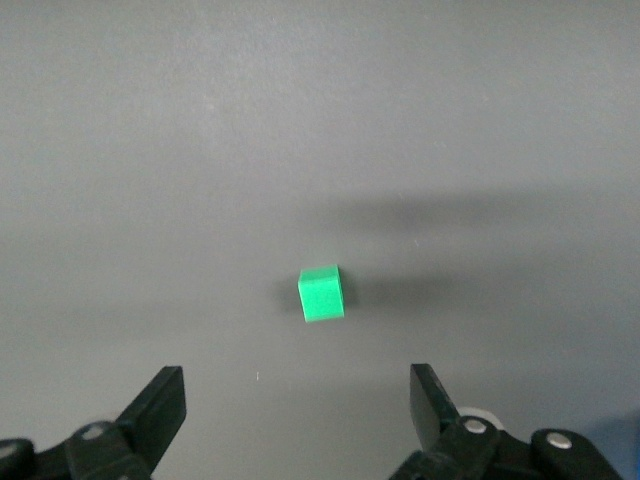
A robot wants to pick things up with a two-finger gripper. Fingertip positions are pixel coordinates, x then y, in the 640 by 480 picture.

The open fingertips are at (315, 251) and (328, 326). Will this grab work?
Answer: Yes

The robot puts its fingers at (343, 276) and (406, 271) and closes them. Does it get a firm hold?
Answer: No

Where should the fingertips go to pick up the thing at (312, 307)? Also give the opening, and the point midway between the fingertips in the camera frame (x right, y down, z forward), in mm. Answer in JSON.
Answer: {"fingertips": [[292, 293], [352, 285]], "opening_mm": 57, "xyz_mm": [-1, 42, 362]}

